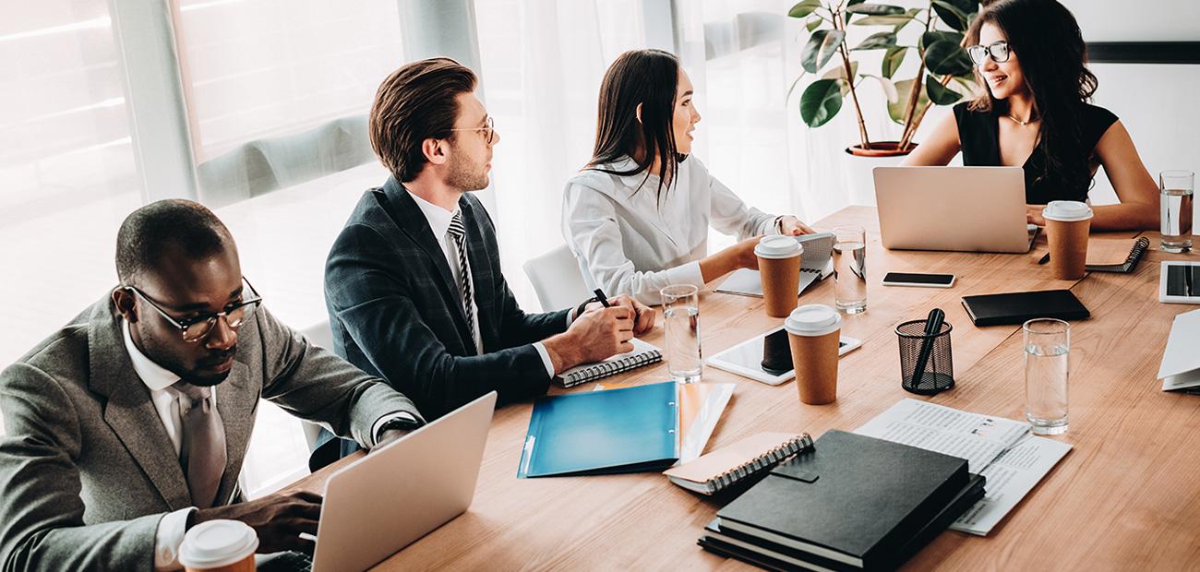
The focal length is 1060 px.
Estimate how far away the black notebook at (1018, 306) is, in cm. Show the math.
Edges: (966, 312), (1084, 305)
Real size ≈ 23.6 cm
Size in pixels = √((1084 - 966)² + (312 - 305)²) = 118 px
Distance from the camera = focal length × real size / size in pixels = 1060 × 23.6 / 118 = 212.0 cm
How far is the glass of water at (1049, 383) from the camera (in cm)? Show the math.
Edges: (1046, 317), (1046, 435)
Real size ≈ 17.9 cm
Size in pixels = 435 - 317 = 118 px
Distance from the camera = focal length × real size / size in pixels = 1060 × 17.9 / 118 = 160.8 cm
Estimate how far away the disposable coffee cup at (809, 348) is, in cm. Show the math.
Edges: (814, 304), (807, 404)
Real size ≈ 16.7 cm
Size in pixels = √((814 - 807)² + (404 - 304)²) = 100 px
Distance from the camera = focal length × real size / size in pixels = 1060 × 16.7 / 100 = 177.0 cm
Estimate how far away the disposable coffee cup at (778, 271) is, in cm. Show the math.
Edges: (778, 235), (778, 318)
Real size ≈ 17.5 cm
Size in pixels = 318 - 235 = 83 px
Distance from the camera = focal length × real size / size in pixels = 1060 × 17.5 / 83 = 223.5 cm
